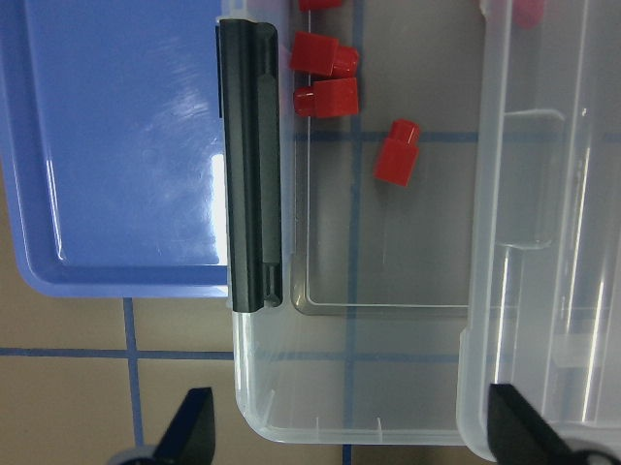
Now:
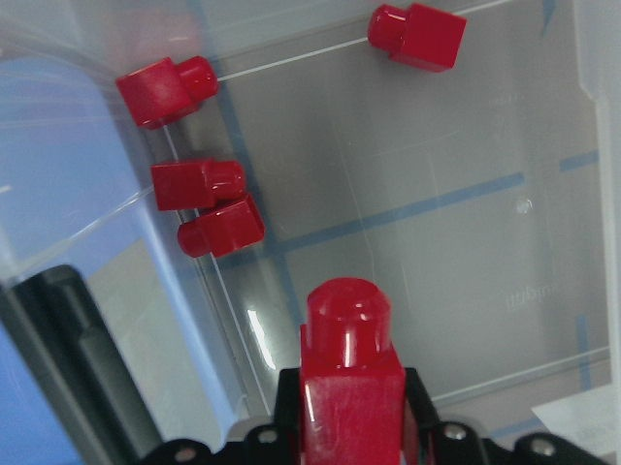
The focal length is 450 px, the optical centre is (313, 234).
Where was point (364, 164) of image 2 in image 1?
[448, 88]
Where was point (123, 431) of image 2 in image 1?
[261, 157]
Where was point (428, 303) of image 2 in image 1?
[463, 221]
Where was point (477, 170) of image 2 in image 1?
[535, 121]
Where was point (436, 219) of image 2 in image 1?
[490, 151]
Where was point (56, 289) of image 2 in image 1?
[261, 38]
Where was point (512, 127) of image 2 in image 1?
[572, 94]
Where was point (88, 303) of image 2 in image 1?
[274, 56]
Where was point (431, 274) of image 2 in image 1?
[472, 196]
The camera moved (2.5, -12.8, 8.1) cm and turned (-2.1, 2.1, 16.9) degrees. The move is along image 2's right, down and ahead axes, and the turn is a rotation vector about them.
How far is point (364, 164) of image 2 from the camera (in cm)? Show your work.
In image 1: (448, 88)
Lens distortion: small
Corrected for the turn = (448, 88) rotated by (2.1, -2.1, -16.9) degrees = (381, 40)
Disparity in y = 40 - 164 = -124 px
Pixels from centre = 40 - 234 = -194 px
Depth = (focal length * move down - pixels from centre * move ahead) / disparity = (450 * (-12.8) - (-194) * 8.1) / (-124) = (-5760 - (-1571.4)) / (-124) = -4188.6 / (-124) = 33.8 cm
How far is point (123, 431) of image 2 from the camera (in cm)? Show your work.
In image 1: (261, 157)
Lens distortion: small
Corrected for the turn = (261, 157) rotated by (2.1, -2.1, -16.9) degrees = (221, 161)
Disparity in y = 161 - 431 = -270 px
Pixels from centre = 161 - 234 = -73 px
Depth = (focal length * move down - pixels from centre * move ahead) / disparity = (450 * (-12.8) - (-73) * 8.1) / (-270) = (-5760 - (-591.3)) / (-270) = -5168.7 / (-270) = 19.1 cm
